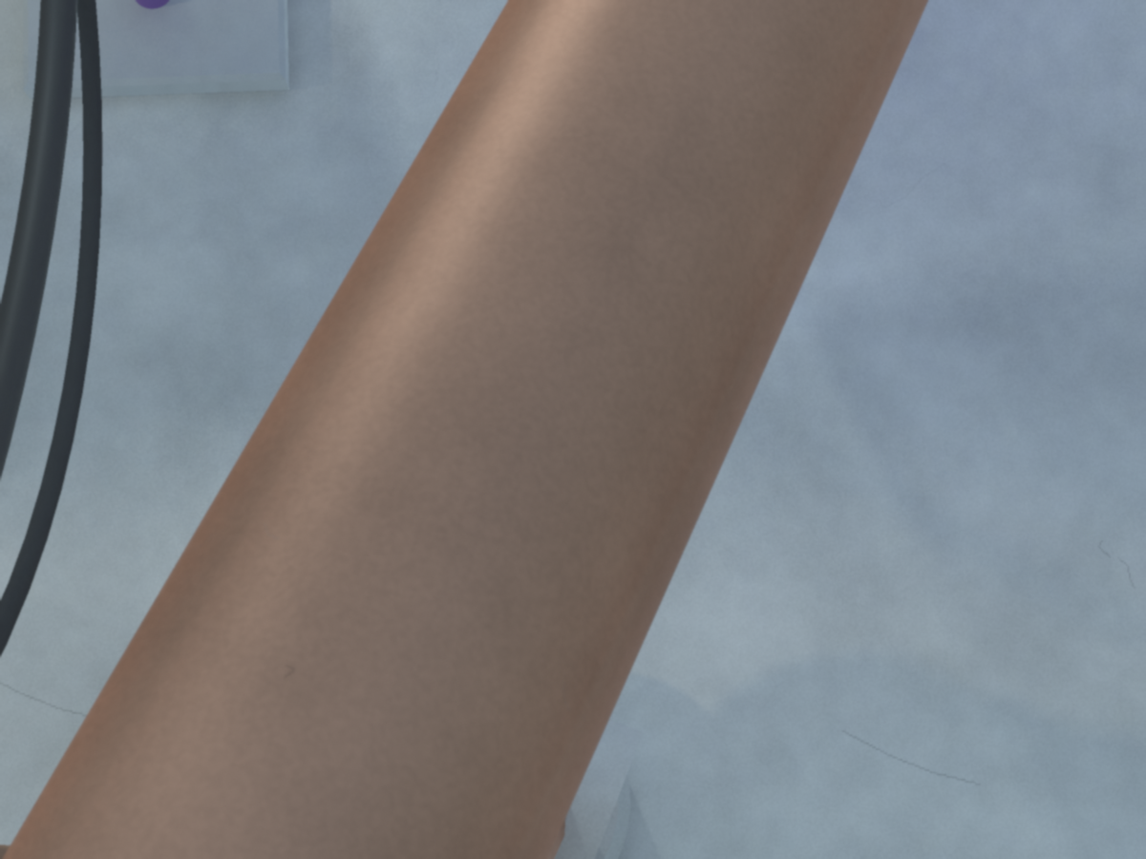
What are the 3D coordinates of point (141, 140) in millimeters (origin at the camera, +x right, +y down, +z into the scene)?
(-150, -101, 897)

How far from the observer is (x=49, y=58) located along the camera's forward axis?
0.701m

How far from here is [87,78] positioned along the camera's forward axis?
759 millimetres

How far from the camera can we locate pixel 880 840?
2.800 feet

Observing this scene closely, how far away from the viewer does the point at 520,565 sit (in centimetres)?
26.1

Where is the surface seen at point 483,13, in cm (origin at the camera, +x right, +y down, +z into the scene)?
(-3.1, -14.6, 90.5)

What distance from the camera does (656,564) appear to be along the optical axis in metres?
0.280

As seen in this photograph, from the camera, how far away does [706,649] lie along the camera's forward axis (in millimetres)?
865

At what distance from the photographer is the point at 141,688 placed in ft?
0.827

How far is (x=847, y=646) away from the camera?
0.865 meters

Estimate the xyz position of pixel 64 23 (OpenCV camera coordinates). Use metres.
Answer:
(-0.140, -0.112, 0.708)

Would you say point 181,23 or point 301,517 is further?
point 181,23

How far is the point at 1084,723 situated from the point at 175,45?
38.6cm

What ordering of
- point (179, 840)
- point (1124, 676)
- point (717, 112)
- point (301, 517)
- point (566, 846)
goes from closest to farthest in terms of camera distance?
point (179, 840)
point (301, 517)
point (717, 112)
point (566, 846)
point (1124, 676)

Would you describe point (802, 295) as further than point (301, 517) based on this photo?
Yes

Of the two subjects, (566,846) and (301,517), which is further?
(566,846)

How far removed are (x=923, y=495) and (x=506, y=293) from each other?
0.612m

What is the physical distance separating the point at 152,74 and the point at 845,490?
10.90 inches

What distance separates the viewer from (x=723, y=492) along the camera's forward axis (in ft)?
2.869

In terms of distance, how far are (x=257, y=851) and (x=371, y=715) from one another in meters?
0.018

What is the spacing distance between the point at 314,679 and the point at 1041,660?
64.5 cm

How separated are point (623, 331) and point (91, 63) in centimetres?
51.2

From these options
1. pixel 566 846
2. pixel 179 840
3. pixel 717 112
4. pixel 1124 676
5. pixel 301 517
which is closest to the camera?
pixel 179 840
